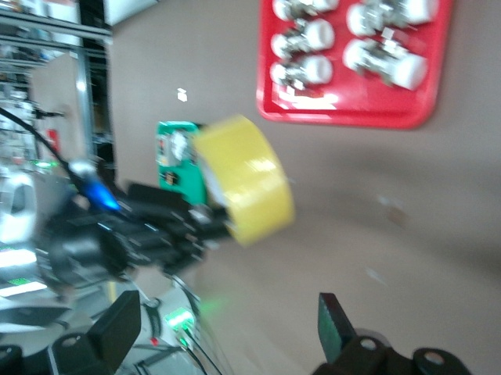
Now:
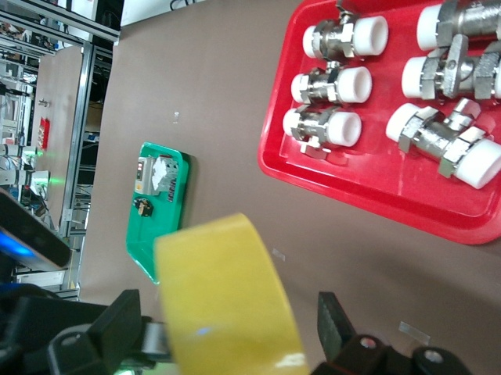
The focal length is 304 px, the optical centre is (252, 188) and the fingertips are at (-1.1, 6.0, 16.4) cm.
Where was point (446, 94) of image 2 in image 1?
[378, 29]
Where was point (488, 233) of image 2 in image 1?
[420, 117]
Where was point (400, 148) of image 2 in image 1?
[358, 75]
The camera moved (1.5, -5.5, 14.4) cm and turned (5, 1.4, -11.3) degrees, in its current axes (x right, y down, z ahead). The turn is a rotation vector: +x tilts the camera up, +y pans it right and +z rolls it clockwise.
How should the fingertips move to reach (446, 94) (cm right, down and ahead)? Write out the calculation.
Same point in image 1: (378, 29)
Lens distortion: small
With the camera's turn undone = (378, 29) rotated by (-5, -1.4, 11.3) degrees = (390, 88)
Disparity in x = 390 - 446 = -56 px
Pixels from centre = 390 - 252 = 138 px
Depth = (focal length * move right - pixels from centre * move ahead) / disparity = (304 * 1.5 - 138 * 14.4) / (-56) = (456 - 1987.2) / (-56) = -1531.2 / (-56) = 27.3 cm
Right of the camera ~ 17.7 cm
Down from the camera ~ -8.6 cm
From the fingertips = (right, down, depth) - fingertips = (17.7, -8.6, 27.3) - (-1.1, 6.0, 16.4) = (18.8, -14.6, 10.9) cm
Between the fingers? no
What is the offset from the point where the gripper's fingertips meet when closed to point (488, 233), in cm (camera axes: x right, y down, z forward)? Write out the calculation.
Same point in image 1: (420, 117)
Lens distortion: small
With the camera's turn undone = (420, 117) rotated by (-5, -1.4, 11.3) degrees = (416, 178)
Disparity in x = 416 - 488 = -72 px
Pixels from centre = 416 - 252 = 164 px
Depth = (focal length * move right - pixels from centre * move ahead) / disparity = (304 * 1.5 - 164 * 14.4) / (-72) = (456 - 2361.6) / (-72) = -1905.6 / (-72) = 26.5 cm
Right of the camera ~ 20.8 cm
Down from the camera ~ 3.9 cm
From the fingertips = (right, down, depth) - fingertips = (20.8, 3.9, 26.5) - (-1.1, 6.0, 16.4) = (21.9, -2.1, 10.1) cm
Between the fingers? no
